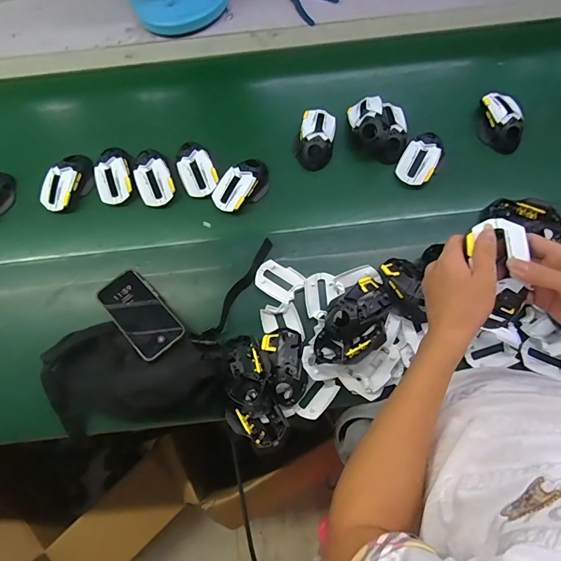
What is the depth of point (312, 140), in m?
0.72
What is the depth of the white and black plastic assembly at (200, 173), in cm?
71.8
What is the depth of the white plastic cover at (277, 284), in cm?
67.4
